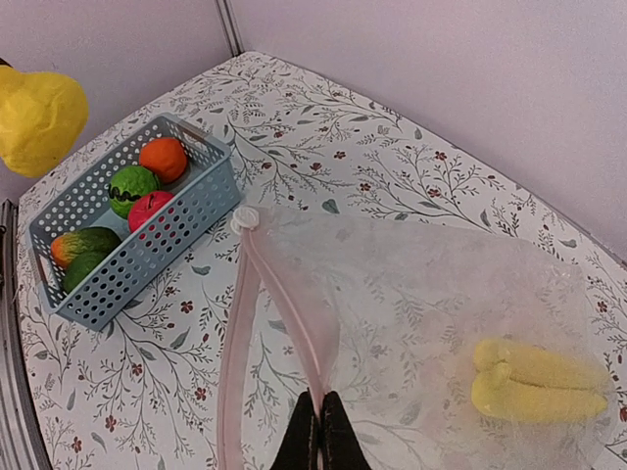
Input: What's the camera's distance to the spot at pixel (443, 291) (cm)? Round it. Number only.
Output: 32
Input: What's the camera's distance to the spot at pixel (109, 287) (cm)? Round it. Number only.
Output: 33
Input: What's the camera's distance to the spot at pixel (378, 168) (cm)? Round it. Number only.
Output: 45
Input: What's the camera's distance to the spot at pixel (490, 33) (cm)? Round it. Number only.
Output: 31
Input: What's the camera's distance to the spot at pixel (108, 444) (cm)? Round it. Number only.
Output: 27
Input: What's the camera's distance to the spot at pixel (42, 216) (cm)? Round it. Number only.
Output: 39
